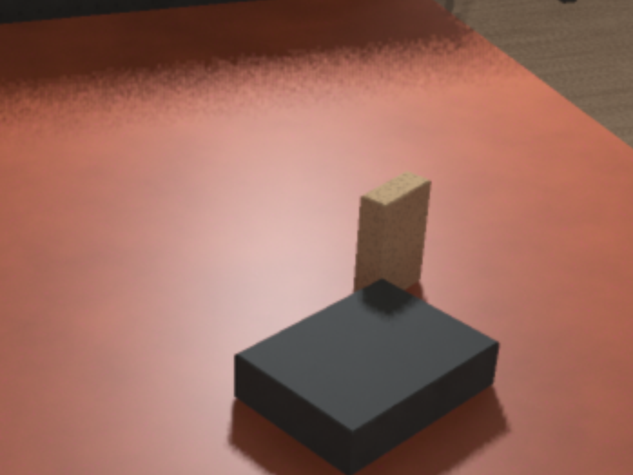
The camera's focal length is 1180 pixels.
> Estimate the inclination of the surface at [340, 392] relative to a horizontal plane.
0 degrees
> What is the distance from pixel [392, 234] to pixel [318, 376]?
96 mm
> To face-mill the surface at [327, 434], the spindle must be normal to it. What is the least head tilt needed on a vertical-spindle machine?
90 degrees
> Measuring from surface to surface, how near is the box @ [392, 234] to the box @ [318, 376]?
7 mm
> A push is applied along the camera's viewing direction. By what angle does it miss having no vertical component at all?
30 degrees
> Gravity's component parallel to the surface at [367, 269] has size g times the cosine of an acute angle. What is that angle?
0 degrees
